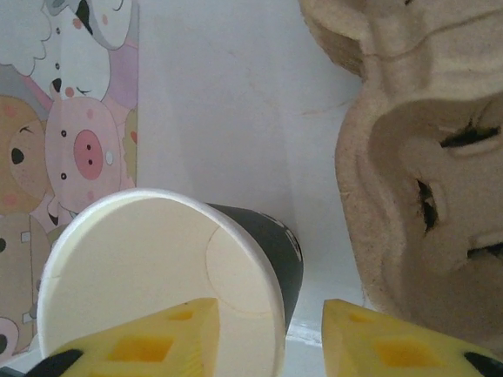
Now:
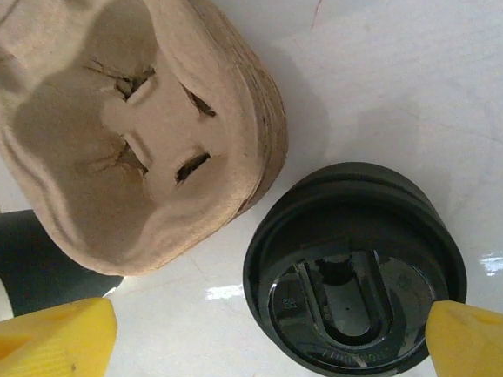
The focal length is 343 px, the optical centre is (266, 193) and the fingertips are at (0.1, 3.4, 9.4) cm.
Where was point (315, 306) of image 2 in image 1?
out of view
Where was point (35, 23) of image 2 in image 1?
[502, 48]
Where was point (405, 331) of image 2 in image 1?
out of view
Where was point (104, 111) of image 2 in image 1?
[405, 145]
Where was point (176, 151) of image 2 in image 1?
[485, 224]
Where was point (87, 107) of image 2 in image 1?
[400, 136]
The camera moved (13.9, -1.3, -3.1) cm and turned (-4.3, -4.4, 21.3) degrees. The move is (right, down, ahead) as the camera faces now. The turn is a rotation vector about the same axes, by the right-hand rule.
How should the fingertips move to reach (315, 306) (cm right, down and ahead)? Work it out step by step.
Same point in image 1: out of view, so can't triangulate
Depth by eye: about 13.1 cm
Right of the camera = (x - centre x) * depth / focal length = (315 - 266) * 13.1 / 343 = 1.9 cm
Down from the camera = (y - centre y) * depth / focal length = (306 - 193) * 13.1 / 343 = 4.3 cm
Offset = (right, down, depth) - fingertips = (1.9, 4.3, 13.1) - (0.1, 3.4, 9.4) = (1.8, 0.9, 3.7) cm
Between the fingers? no
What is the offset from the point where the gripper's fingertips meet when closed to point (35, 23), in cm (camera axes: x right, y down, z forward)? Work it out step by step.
Same point in image 1: (502, 48)
Lens distortion: small
Corrected for the turn = (502, 48) rotated by (4.3, 4.4, -21.3) degrees = (472, -82)
Shift in x = 472 - 35 = 437 px
Pixels from centre = 472 - 266 = 206 px
Depth = (focal length * move right - pixels from centre * move ahead) / shift = (343 * 13.9 - 206 * (-3.1)) / 437 = (4767.7 - (-638.6)) / 437 = 5406.3 / 437 = 12.4 cm
Right of the camera: about -8.5 cm
Down from the camera: about -6.2 cm
Offset = (right, down, depth) - fingertips = (-8.5, -6.2, 12.4) - (0.1, 3.4, 9.4) = (-8.6, -9.6, 3.0) cm
Between the fingers? no
